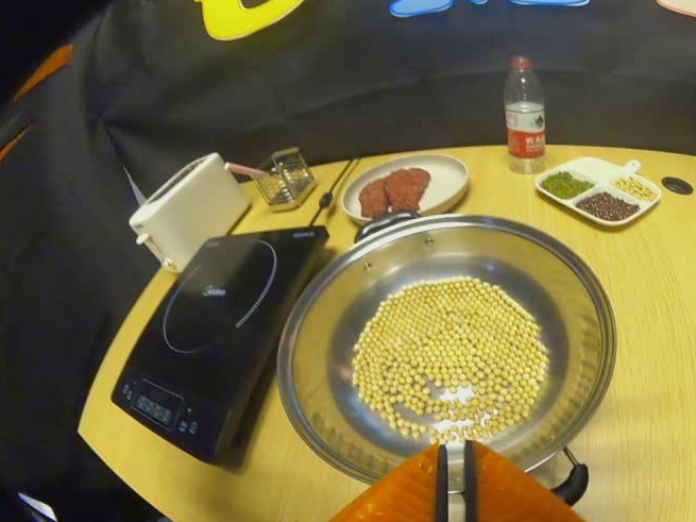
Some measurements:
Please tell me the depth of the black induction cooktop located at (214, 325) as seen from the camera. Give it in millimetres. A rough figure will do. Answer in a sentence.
The depth of the black induction cooktop located at (214, 325) is 379 millimeters.
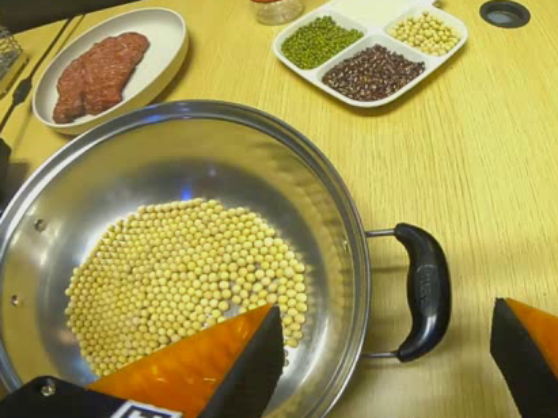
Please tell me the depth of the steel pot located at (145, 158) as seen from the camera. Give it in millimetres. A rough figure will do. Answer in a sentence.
The depth of the steel pot located at (145, 158) is 326 millimeters.
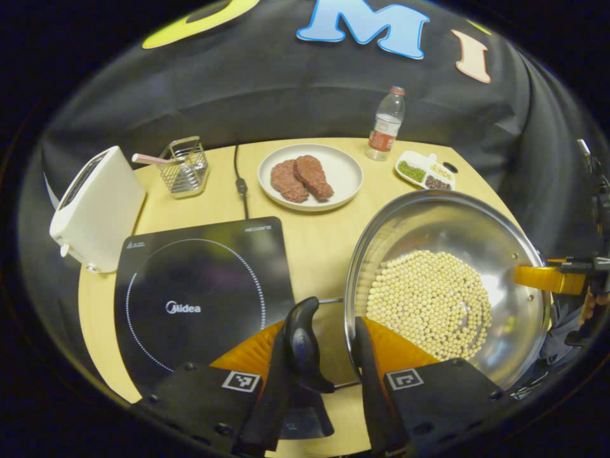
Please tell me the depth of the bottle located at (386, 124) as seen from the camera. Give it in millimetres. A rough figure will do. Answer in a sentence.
The depth of the bottle located at (386, 124) is 381 millimeters.
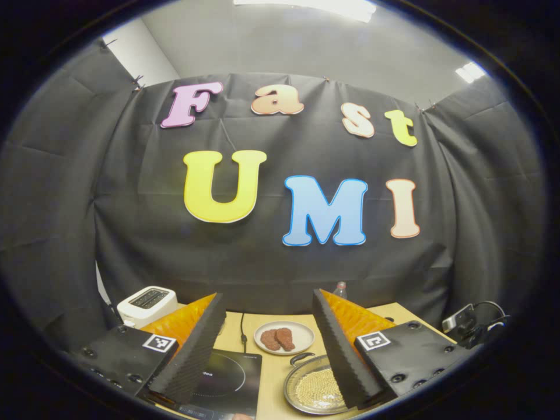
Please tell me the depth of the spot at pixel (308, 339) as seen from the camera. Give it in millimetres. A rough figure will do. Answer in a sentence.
The depth of the spot at pixel (308, 339) is 512 millimeters.
